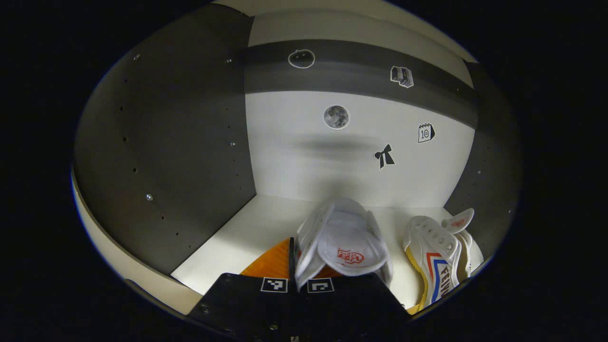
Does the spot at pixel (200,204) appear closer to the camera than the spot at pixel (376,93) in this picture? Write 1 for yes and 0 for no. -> 1
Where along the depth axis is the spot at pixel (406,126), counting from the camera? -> Roughly 0.230 m.
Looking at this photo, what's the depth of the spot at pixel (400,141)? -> Roughly 0.246 m.
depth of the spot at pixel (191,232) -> Roughly 0.153 m.
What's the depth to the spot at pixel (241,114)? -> Roughly 0.269 m.
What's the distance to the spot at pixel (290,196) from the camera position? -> Roughly 0.359 m.
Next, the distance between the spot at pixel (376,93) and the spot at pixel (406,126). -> Roughly 0.093 m.
